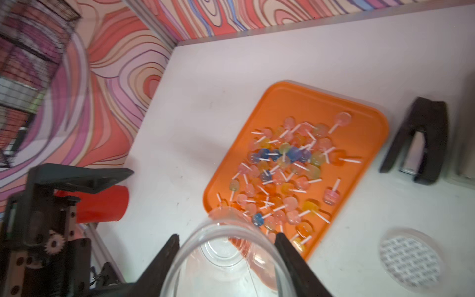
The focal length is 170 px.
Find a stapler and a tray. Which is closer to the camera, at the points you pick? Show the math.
Stapler: at (416, 144), depth ≈ 21.3 cm
Tray: at (295, 97), depth ≈ 33.8 cm
Depths: 21.3 < 33.8
Closer: stapler
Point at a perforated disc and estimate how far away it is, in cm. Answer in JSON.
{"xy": [409, 258], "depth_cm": 20.5}
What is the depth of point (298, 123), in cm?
32.0
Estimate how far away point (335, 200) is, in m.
0.254
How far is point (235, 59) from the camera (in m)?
0.468
